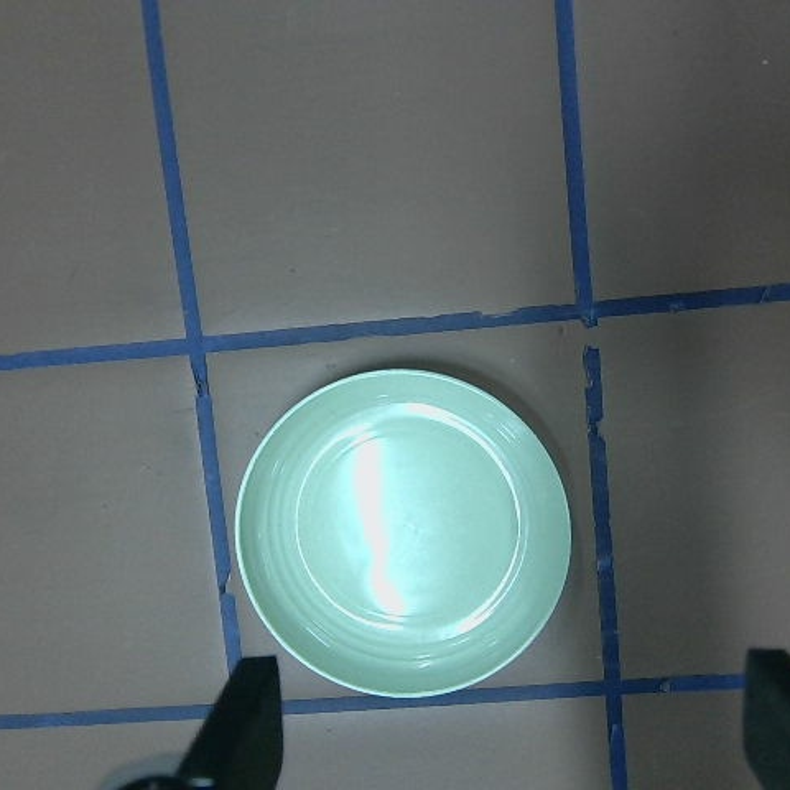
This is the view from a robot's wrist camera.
1. What is the lateral distance, with direction, from the gripper tips to the green plate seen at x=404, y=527 (m)? Number only. Use signs: + is right.
-0.040
2. In this picture, how far from the camera is the green plate (m)? Number only.
0.479
